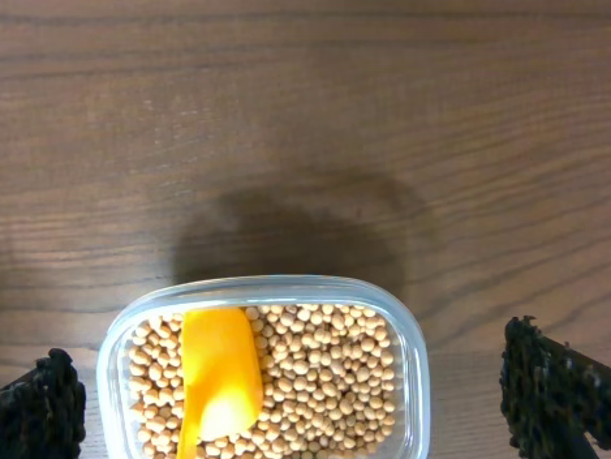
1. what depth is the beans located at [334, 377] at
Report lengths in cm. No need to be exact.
approximately 23cm
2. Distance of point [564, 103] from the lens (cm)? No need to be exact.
approximately 26cm
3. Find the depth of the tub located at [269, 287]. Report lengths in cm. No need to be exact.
approximately 20cm
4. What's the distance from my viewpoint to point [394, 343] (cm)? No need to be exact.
approximately 22cm
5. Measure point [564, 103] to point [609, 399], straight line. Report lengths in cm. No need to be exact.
approximately 24cm
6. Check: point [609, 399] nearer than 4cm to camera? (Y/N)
N
